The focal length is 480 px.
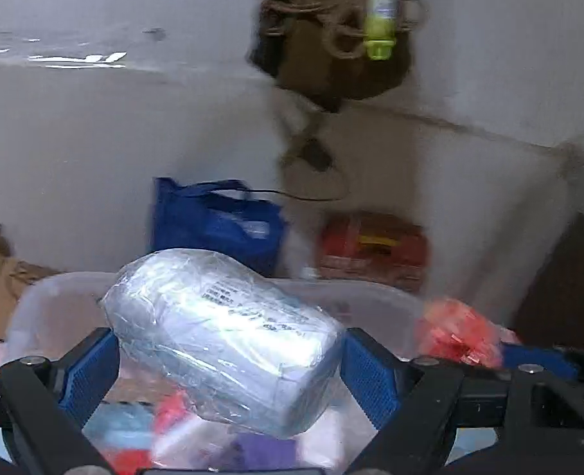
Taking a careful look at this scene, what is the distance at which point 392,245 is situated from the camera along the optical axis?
1043mm

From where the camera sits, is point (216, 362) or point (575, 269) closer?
point (216, 362)

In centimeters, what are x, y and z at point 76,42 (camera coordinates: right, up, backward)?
(-39.6, 36.9, -77.8)

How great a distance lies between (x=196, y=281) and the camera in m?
0.138

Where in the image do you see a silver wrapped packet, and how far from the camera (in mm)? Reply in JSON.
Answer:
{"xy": [225, 341], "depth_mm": 126}

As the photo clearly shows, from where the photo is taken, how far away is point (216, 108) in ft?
2.926

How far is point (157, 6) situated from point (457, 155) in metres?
0.722

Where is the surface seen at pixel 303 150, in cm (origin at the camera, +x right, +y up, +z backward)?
(2.4, 17.0, -93.2)

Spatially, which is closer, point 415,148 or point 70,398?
point 70,398

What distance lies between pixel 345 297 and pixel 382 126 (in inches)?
27.63

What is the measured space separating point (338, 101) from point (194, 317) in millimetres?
757

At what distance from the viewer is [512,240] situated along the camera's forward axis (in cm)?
117.4

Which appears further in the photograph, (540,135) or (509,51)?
(540,135)

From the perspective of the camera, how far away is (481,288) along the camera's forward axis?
3.956 feet

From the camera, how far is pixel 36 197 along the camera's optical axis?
0.859m

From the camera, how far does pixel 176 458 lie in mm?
249

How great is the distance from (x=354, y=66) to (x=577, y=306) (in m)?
0.823

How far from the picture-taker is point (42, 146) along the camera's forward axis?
0.828m
